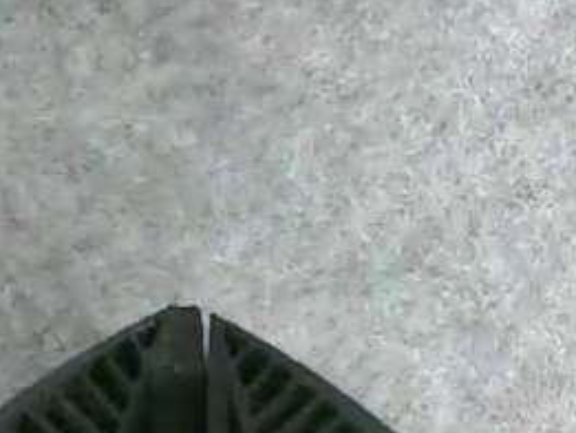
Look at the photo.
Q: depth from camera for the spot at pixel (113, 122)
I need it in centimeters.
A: 23.1 cm
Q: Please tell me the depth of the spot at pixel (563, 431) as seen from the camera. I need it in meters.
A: 0.257 m
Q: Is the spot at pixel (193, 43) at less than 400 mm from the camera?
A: Yes
